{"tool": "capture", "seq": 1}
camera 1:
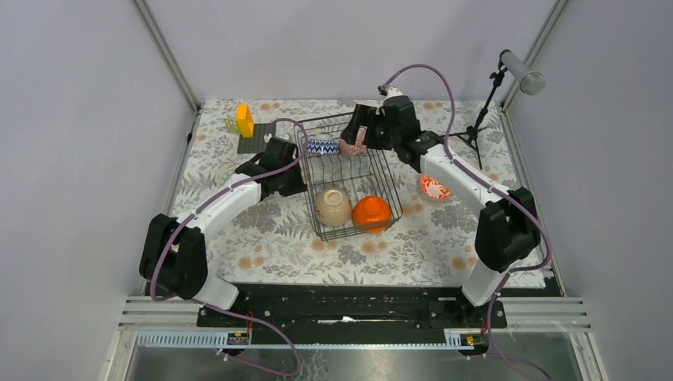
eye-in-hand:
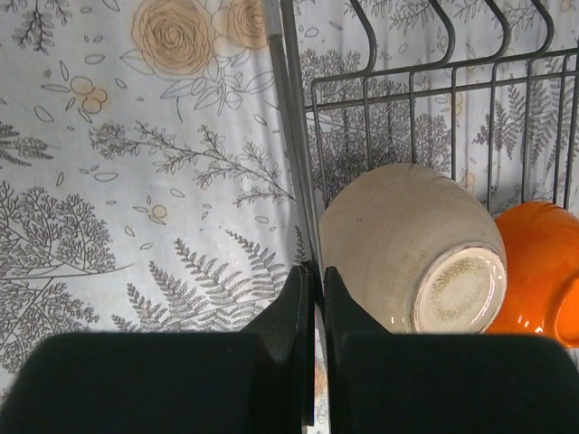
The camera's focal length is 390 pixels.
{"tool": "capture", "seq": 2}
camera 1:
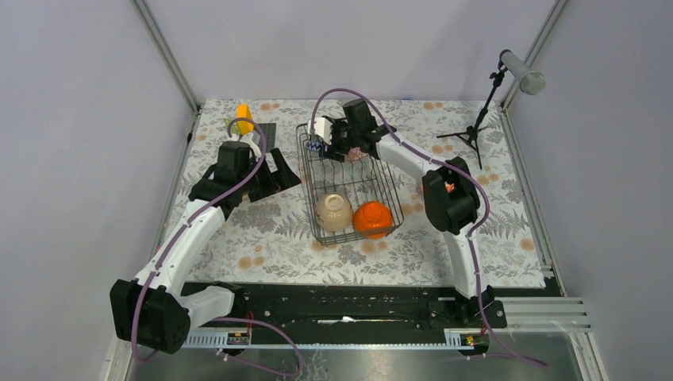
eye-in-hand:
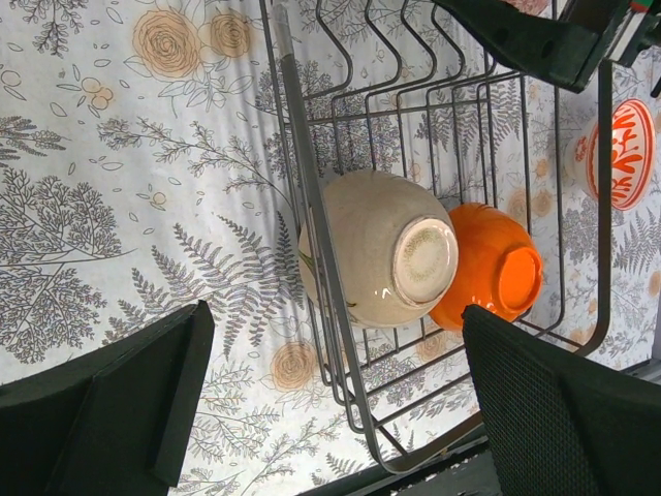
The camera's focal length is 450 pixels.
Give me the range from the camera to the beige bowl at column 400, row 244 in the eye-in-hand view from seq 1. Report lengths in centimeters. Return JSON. {"answer_cm": 18.0}
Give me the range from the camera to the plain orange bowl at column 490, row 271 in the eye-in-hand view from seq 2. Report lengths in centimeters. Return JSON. {"answer_cm": 34.0}
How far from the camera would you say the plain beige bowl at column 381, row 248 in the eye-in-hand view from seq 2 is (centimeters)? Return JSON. {"answer_cm": 27.1}
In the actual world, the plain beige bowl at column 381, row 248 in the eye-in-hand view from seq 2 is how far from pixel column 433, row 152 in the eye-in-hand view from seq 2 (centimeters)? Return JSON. {"answer_cm": 16.1}
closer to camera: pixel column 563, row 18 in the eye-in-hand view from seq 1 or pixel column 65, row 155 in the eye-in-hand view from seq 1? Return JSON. {"answer": "pixel column 65, row 155 in the eye-in-hand view from seq 1"}
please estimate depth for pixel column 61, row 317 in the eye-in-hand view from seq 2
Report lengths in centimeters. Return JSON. {"answer_cm": 26.0}
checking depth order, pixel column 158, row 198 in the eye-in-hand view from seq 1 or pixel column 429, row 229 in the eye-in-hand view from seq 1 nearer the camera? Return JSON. {"answer": "pixel column 429, row 229 in the eye-in-hand view from seq 1"}
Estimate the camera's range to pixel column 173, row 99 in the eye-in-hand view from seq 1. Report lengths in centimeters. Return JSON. {"answer_cm": 21.1}
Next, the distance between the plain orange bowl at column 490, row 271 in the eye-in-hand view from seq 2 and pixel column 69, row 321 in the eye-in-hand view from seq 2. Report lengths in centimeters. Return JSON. {"answer_cm": 28.9}
